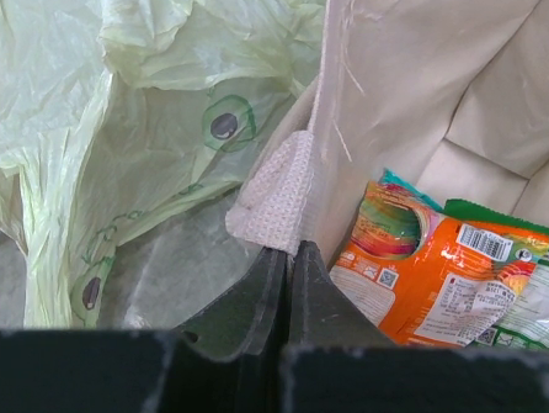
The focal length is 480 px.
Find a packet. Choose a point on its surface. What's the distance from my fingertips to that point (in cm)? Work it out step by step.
Where the fingertips would meet: pixel (295, 251), depth: about 14.9 cm
Packet: pixel (432, 276), depth: about 32.3 cm
Ahead = object depth - fingertip depth = 32.3 - 14.9 = 17.4 cm
Right of the fingertips: about 8.5 cm
Down from the fingertips: about 3.8 cm
Distance = sqrt(ahead^2 + right^2 + down^2) = sqrt(17.4^2 + 8.5^2 + 3.8^2) = 19.7 cm
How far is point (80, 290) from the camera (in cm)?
29.6
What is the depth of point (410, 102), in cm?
32.0
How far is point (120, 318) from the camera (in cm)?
36.2
